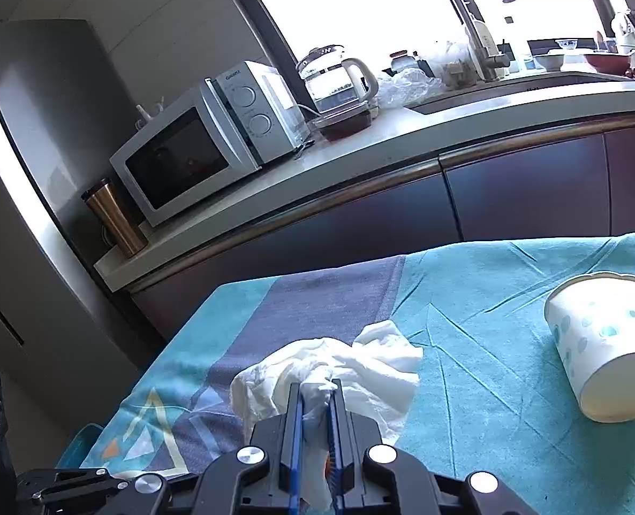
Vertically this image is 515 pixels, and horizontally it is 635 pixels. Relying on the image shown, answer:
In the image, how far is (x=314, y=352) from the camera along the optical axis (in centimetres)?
13.6

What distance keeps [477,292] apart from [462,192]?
311 mm

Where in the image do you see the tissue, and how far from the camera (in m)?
[337,370], 0.125 m

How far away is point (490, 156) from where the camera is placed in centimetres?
45.9

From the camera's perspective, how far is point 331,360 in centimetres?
12.9

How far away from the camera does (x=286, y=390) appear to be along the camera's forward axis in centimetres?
11.8

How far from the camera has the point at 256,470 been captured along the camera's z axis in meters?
0.065

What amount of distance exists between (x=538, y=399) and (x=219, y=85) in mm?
756

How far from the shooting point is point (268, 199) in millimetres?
548

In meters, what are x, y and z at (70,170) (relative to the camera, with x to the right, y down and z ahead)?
(-0.637, -0.260, 0.668)

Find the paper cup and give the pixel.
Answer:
[607,346]

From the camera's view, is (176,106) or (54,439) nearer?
(176,106)

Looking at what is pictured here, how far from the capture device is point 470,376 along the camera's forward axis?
0.594 ft

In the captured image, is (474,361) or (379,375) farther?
(474,361)

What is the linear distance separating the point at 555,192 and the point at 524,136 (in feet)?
0.380

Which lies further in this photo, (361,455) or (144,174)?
(144,174)

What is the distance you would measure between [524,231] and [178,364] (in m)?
0.581

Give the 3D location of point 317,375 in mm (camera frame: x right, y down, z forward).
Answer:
(0, 44, 118)

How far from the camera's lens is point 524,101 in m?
0.413
